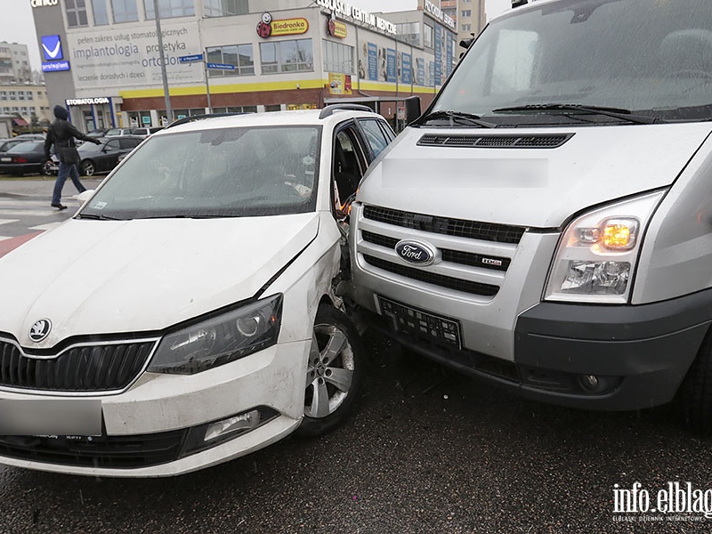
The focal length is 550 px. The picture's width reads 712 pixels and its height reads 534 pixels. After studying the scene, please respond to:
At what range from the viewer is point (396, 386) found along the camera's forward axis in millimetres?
3398

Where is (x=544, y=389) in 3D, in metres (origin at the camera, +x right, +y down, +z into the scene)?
(0.82, 0.53, 2.41)

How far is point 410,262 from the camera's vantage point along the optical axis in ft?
8.90

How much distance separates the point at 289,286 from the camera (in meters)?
2.50

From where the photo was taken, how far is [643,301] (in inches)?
84.6

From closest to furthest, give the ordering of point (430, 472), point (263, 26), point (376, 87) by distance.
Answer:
point (430, 472), point (263, 26), point (376, 87)

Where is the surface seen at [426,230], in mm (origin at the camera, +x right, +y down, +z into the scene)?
(345, -180, 2699)

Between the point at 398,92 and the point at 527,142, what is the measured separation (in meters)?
56.8

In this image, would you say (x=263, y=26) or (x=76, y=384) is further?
(x=263, y=26)

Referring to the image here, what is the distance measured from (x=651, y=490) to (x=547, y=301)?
3.22 feet

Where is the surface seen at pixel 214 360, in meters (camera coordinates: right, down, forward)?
(-0.58, 0.38, 2.25)

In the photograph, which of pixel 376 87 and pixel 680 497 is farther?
pixel 376 87

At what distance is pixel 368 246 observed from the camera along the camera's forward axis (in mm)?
3049

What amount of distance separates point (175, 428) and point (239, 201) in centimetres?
149

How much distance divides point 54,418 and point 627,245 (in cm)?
234

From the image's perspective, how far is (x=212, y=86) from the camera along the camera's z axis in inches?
1718

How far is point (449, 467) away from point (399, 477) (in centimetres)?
25

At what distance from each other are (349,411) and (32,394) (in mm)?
1504

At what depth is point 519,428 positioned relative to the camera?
9.53 feet

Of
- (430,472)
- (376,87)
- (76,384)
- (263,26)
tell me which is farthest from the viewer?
(376,87)

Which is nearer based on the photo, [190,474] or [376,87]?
[190,474]

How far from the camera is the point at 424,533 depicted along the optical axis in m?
2.21

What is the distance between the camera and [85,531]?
231 centimetres
